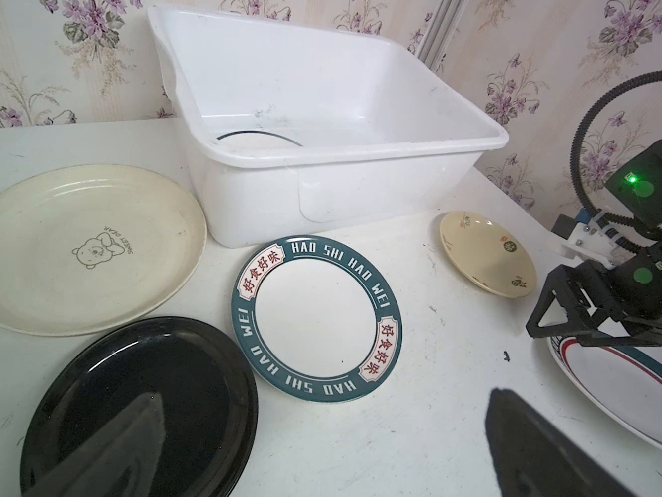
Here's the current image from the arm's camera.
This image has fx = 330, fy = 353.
Would the cream plate near (488, 253) be left of centre in a horizontally flipped copy of this image?

Yes

If the cream plate near (488, 253) must end up exactly halfway across the photo, which way does it travel, right or left?

Left

